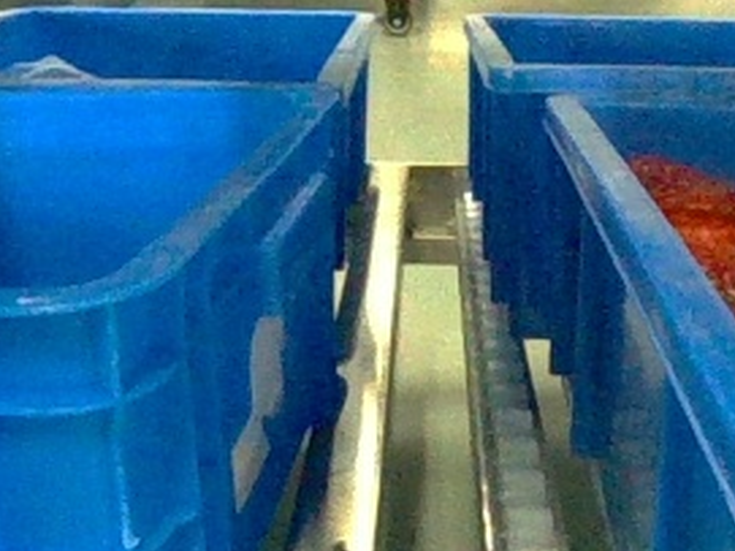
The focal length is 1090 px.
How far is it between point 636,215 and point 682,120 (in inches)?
10.93

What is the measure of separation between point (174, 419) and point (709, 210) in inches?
15.18

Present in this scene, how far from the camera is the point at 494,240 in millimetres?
723

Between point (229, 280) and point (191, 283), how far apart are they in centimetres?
4.7

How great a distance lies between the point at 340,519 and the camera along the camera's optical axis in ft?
1.605

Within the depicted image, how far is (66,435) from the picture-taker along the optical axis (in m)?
0.281

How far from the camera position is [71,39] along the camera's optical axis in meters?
1.130

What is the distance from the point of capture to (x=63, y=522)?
29.0 cm

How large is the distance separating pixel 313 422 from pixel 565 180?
0.184m

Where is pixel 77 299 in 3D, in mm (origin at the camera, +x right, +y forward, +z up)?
(-69, 261, -6)

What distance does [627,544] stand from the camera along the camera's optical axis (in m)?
0.446

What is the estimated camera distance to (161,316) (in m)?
0.290

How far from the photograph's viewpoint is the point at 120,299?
26.6 centimetres

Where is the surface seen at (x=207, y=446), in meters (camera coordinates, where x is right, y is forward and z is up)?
(-0.050, 0.336, -0.053)

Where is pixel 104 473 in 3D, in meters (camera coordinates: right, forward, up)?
(-0.069, 0.286, -0.052)

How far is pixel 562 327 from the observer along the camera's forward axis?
2.061 ft

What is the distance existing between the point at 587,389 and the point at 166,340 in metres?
0.281

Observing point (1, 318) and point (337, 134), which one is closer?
point (1, 318)

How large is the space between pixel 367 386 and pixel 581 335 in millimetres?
147
